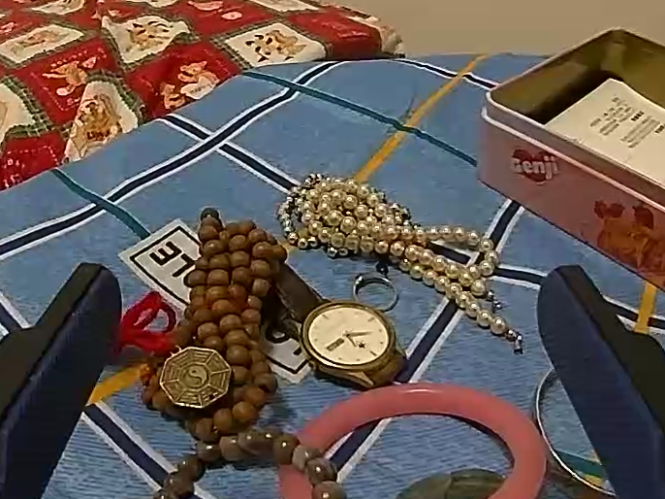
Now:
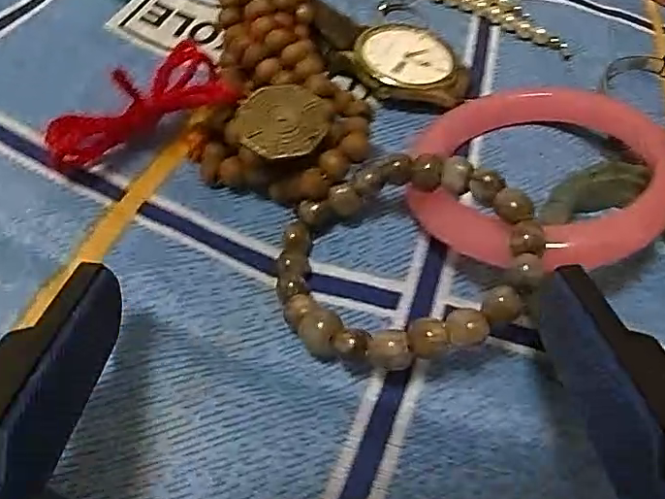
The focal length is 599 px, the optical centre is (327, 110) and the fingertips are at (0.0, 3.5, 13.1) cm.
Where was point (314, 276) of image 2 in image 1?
[192, 497]
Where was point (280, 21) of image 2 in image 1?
[232, 292]
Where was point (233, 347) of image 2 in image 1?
out of view
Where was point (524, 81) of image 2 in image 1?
[460, 371]
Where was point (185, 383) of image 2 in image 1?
out of view
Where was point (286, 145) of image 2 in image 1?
[190, 397]
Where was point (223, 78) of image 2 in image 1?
[177, 327]
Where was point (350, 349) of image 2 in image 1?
out of view
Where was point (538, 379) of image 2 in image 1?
out of view
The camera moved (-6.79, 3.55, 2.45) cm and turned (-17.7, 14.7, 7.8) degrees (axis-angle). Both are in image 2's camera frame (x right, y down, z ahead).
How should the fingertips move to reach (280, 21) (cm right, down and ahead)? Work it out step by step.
In image 1: (232, 292)
Lens distortion: small
Without the rotation = (232, 292) rotated by (17.7, -14.7, -7.8) degrees = (87, 129)
Parallax in x = 87 - 280 = -193 px
Pixels from centre = 87 - 327 = -240 px
Depth = (focal length * move right - pixels from centre * move ahead) / parallax = (599 * (-6.79) - (-240) * 2.45) / (-193) = (-4067.21 - (-588)) / (-193) = -3479.21 / (-193) = 18.0 cm
Right of the camera = (x - centre x) * depth / focal length = (280 - 327) * 18.0 / 599 = -1.4 cm
Down from the camera = (y - centre y) * depth / focal length = (21 - 110) * 18.0 / 599 = -2.7 cm
From the fingertips = (right, down, depth) - fingertips = (-1.4, -2.7, 18.0) - (0.0, 3.5, 13.1) = (-1.4, -6.2, 4.9) cm
Between the fingers? no
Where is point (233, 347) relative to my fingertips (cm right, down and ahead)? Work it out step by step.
In image 1: out of view, so can't triangulate
Depth ~ 12.6 cm
Right of the camera ~ -2.1 cm
Down from the camera ~ 5.3 cm
From the fingertips = (right, down, depth) - fingertips = (-2.1, 5.3, 12.6) - (0.0, 3.5, 13.1) = (-2.1, 1.8, -0.5) cm
Between the fingers? maybe
